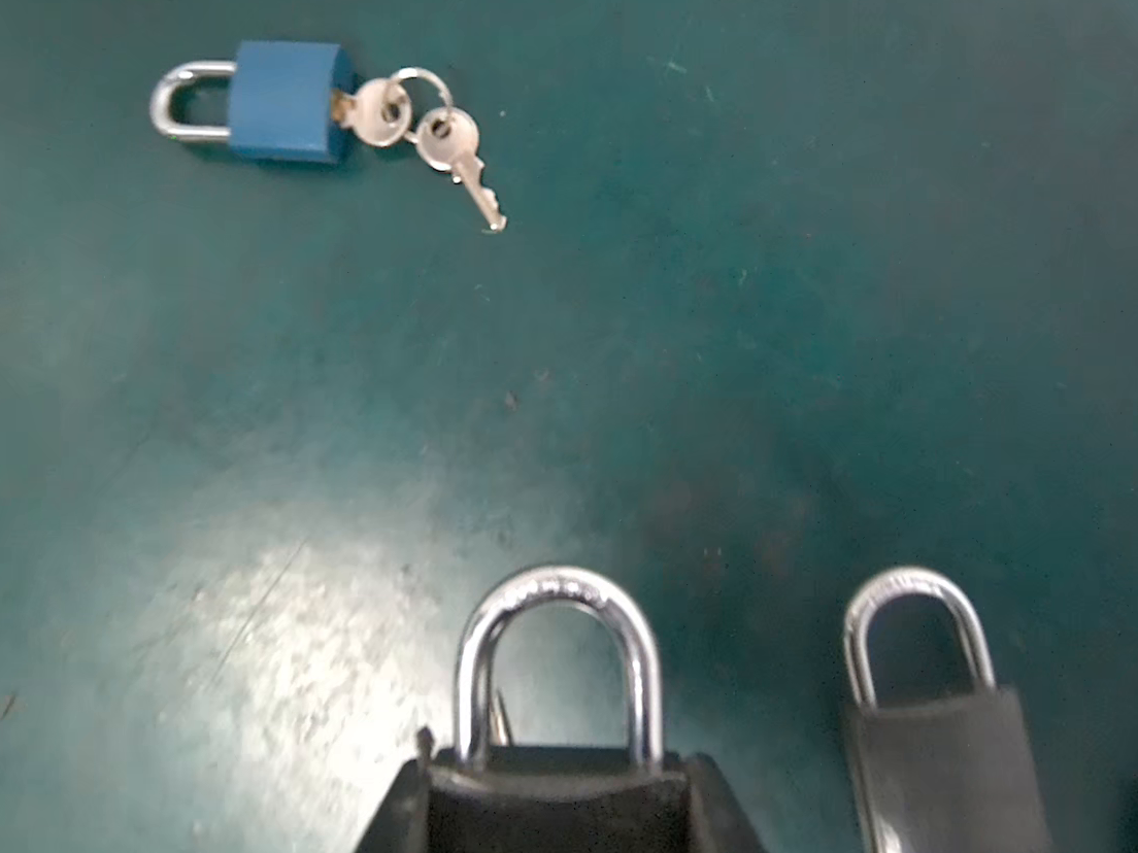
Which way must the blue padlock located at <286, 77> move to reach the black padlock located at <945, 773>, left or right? right
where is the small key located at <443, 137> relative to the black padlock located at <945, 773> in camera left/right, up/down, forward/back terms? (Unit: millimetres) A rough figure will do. 98mm to the left, 122mm up, 34mm forward
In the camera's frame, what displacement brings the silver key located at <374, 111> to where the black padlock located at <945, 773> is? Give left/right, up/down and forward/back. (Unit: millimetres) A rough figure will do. 113mm to the right, 127mm down, 32mm back
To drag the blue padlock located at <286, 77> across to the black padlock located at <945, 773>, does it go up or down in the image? down
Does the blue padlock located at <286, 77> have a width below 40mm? yes
